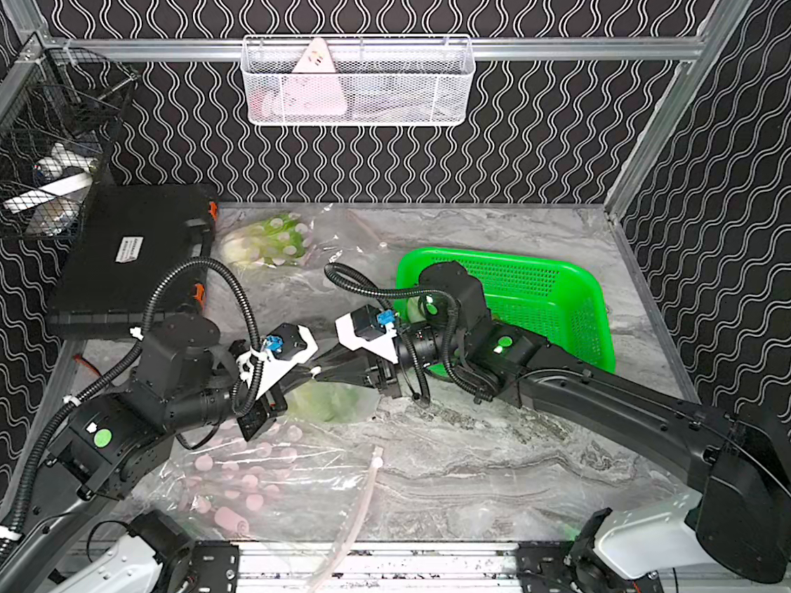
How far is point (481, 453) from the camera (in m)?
0.874
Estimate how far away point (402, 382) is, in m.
0.954
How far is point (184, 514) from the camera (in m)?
0.800
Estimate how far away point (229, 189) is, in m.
1.243
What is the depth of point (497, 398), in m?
0.585
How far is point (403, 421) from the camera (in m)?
0.905
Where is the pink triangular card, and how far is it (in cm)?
(314, 87), 88.2 cm
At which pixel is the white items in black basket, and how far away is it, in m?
(62, 180), 0.765 m
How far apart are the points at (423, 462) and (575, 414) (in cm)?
39.6
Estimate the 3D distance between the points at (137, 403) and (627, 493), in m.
0.763
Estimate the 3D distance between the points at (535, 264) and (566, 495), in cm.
41.1
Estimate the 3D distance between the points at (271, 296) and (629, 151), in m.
0.839
